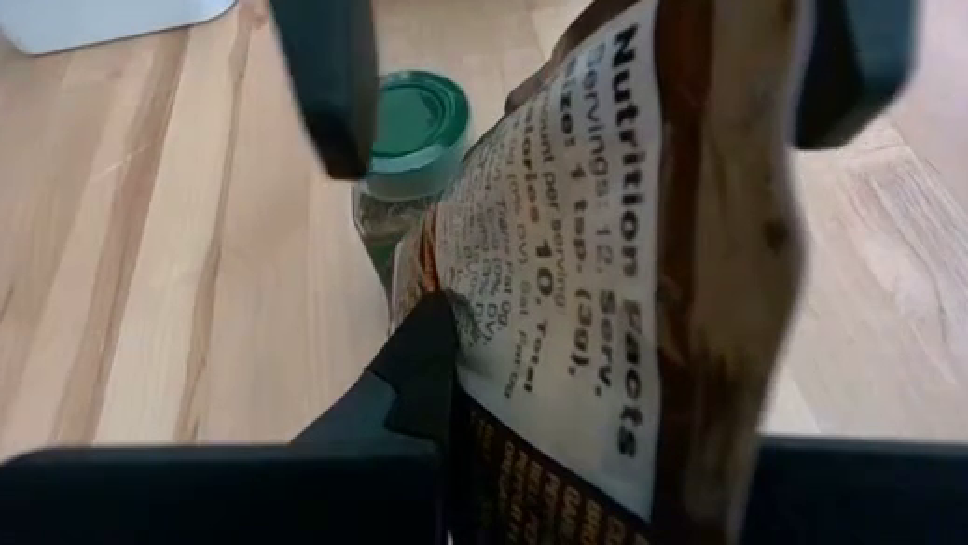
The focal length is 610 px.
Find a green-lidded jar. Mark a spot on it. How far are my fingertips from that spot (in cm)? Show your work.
Where the fingertips would meet: at (479, 316), depth ≈ 10.9 cm
Green-lidded jar: at (424, 112), depth ≈ 18.7 cm
Ahead = object depth - fingertip depth = 18.7 - 10.9 = 7.8 cm
Right of the fingertips ≈ -0.9 cm
Down from the fingertips ≈ -4.9 cm
Distance = √(ahead² + right² + down²) = √(7.8² + (-0.9)² + (-4.9)²) = 9.3 cm
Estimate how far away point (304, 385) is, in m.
0.255
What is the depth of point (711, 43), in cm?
5.2
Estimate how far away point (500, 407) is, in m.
0.074
